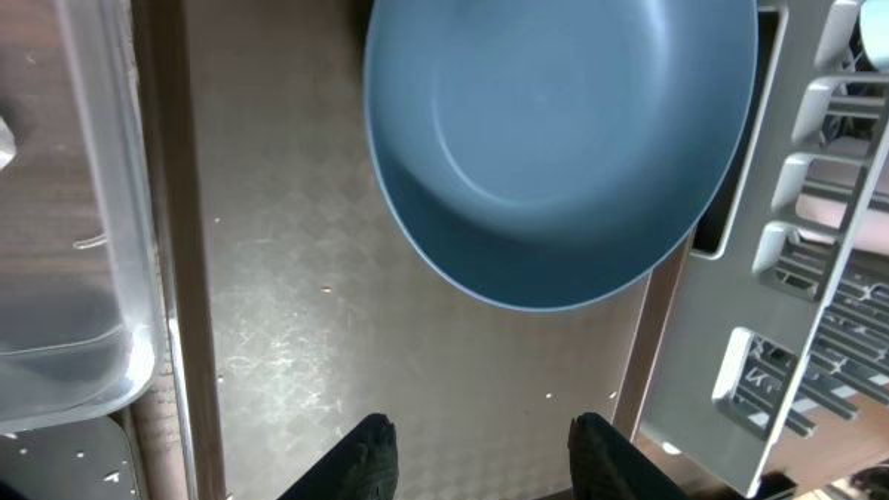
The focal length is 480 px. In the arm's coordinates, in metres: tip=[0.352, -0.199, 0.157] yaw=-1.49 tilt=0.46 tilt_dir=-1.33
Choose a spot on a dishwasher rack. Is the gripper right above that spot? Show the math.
Dishwasher rack: pixel (736, 306)
Spot straight below the gripper: (327, 222)
Offset right in the picture ≈ 0.236 m
Offset up in the picture ≈ -0.068 m
Picture right, in the arm's axes = (cos(yaw), sin(yaw)) = (cos(-1.49), sin(-1.49)) = (0.081, -0.997)
Picture up, in the arm's axes = (-sin(yaw), cos(yaw)) = (0.997, 0.081)
Move = offset right × picture right + offset up × picture up = 0.236 × (0.081, -0.997) + (-0.068) × (0.997, 0.081) = (-0.049, -0.241) m
New position = tip + move = (0.352, -0.199) + (-0.049, -0.241) = (0.303, -0.440) m
Length of the move = √((-0.049)² + (-0.241)²) = 0.246 m
Lined up (within 0.02 m)? 0.246 ≥ 0.02, so no
